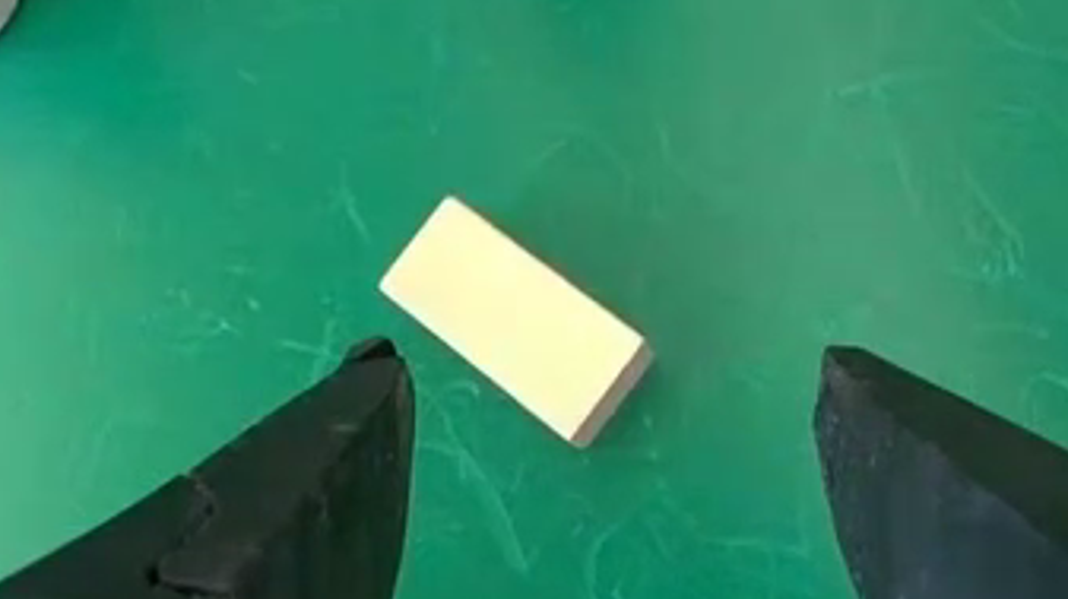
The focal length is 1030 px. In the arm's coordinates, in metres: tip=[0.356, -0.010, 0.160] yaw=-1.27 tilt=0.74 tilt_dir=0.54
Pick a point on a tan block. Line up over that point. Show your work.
Tan block: pixel (518, 318)
Where the gripper would land: (704, 508)
Offset right in the picture ≈ -0.039 m
Offset up in the picture ≈ 0.042 m
Picture right, in the arm's axes = (cos(yaw), sin(yaw)) = (cos(-1.27), sin(-1.27)) = (0.296, -0.955)
Picture up, in the arm's axes = (-sin(yaw), cos(yaw)) = (0.955, 0.296)
Move = offset right * picture right + offset up * picture up = -0.039 * (0.296, -0.955) + 0.042 * (0.955, 0.296) = (0.029, 0.050) m
Target = tip + move = (0.356, -0.010) + (0.029, 0.050) = (0.385, 0.040) m
Distance to move = sqrt(0.029^2 + 0.050^2) = 0.058 m
Already lined up (within 0.02 m)? 0.058 >= 0.02, so no
